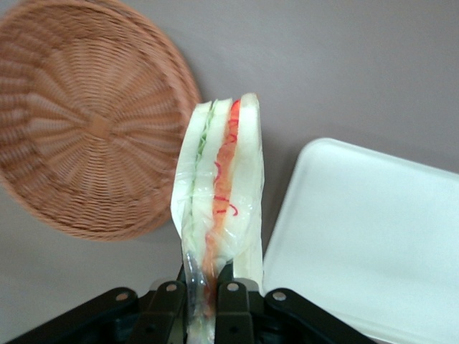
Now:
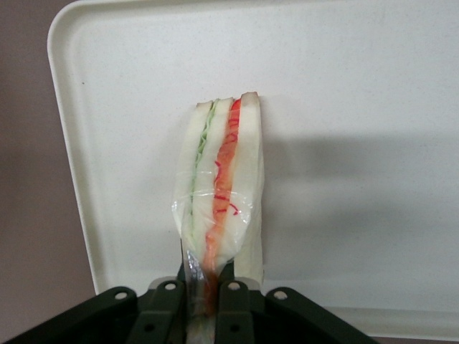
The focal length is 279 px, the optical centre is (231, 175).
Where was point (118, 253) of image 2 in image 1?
[276, 264]
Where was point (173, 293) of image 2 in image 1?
on the gripper
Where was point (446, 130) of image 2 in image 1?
out of view
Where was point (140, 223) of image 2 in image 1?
[300, 251]
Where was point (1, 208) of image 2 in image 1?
hidden
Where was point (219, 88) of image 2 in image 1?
[381, 198]
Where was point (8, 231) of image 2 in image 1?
hidden
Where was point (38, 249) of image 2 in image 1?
hidden
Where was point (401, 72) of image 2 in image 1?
out of view
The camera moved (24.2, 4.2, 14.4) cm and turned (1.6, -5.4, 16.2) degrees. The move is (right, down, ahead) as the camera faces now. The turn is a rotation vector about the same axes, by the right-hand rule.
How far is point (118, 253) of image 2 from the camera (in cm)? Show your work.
In image 1: (276, 264)
Lens distortion: small
With the camera's turn undone = (276, 264) rotated by (-1.6, 5.4, -16.2) degrees = (329, 254)
Disparity in x = 329 − 118 = 211 px
Pixels from centre = 329 − 231 = 98 px
Depth = (focal length × move right − pixels from centre × move ahead) ÷ disparity = (279 × 24.2 − 98 × 14.4) ÷ 211 = (6751.8 − 1411.2) ÷ 211 = 5340.6 ÷ 211 = 25.3 cm
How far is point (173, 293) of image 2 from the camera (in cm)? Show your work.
In image 1: it moves with the camera, so can't triangulate
Estimated depth ≈ 11.2 cm
